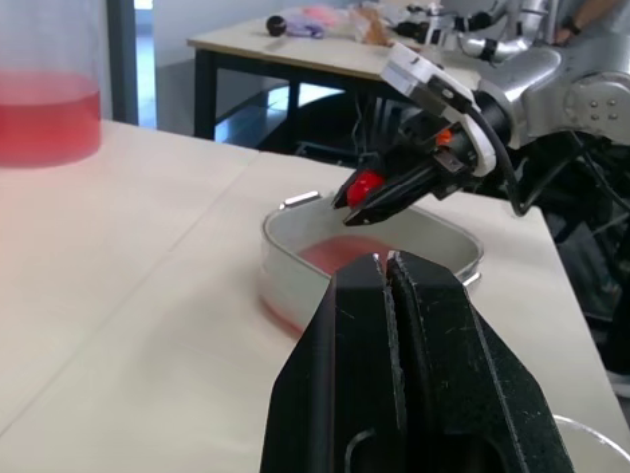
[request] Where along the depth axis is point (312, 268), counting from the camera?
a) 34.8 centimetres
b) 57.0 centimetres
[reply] a)
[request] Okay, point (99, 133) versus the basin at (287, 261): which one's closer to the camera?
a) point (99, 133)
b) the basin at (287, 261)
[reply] b)
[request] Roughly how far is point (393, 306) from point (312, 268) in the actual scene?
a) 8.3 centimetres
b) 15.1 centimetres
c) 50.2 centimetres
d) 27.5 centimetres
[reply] d)
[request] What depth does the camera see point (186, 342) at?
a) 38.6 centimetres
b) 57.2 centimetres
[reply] a)
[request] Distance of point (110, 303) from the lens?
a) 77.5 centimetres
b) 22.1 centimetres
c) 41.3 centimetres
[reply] c)
